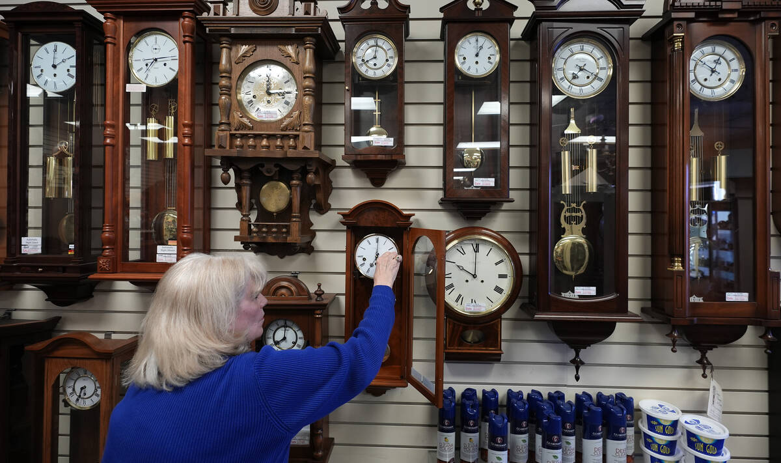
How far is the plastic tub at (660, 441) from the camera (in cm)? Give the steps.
Opposite edges: (638, 427), (677, 444)
Actual span: about 20.1 cm
Span in pixels = sqrt((677 - 638)^2 + (444 - 427)^2) = 43 px
Focal length: about 410 px
Depth = focal length * actual span / span in pixels = 410 * 20.1 / 43 = 191.7 cm
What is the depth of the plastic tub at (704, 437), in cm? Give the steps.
Opposite edges: (681, 434), (728, 434)
Actual span: about 21.4 cm
Span in pixels = 728 - 681 = 47 px
Depth = focal length * actual span / span in pixels = 410 * 21.4 / 47 = 186.7 cm
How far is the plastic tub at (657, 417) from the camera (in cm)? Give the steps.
Opposite edges: (641, 413), (682, 413)
Actual span: about 19.5 cm
Span in pixels = 682 - 641 = 41 px
Depth = focal length * actual span / span in pixels = 410 * 19.5 / 41 = 195.0 cm
